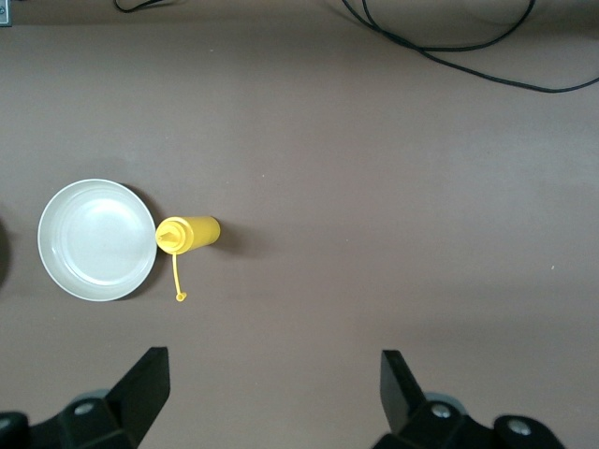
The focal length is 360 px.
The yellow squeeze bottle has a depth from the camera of 17.5 inches.
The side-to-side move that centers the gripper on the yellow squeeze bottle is 5.3 inches to the left.
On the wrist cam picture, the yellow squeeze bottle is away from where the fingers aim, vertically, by 0.7 inches up.
